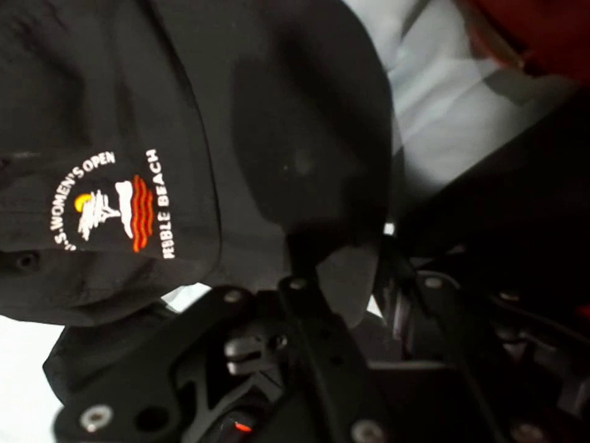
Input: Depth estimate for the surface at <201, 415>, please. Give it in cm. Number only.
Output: 10.3
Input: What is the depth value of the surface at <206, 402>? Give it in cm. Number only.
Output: 10.7
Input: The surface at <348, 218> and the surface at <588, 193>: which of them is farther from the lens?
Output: surface at <348, 218>
